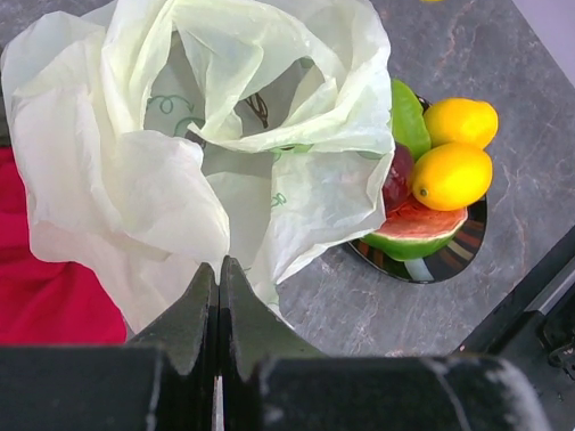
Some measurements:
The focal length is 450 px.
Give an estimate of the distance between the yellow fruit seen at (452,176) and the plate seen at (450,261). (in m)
0.104 m.
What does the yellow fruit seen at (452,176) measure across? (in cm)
7.7 cm.
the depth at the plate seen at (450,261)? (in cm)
46.7 cm.
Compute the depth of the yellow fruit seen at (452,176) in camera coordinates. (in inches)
16.3 in.
